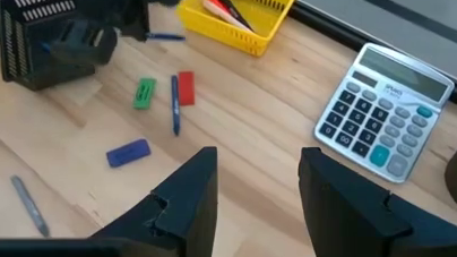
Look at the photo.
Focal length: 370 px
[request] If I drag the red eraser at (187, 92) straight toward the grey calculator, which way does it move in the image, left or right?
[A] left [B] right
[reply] B
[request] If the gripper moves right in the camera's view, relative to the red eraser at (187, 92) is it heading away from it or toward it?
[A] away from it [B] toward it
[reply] A
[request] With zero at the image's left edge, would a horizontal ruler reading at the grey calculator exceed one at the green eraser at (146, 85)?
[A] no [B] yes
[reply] B
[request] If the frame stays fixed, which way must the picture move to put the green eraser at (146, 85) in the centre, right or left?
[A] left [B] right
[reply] B
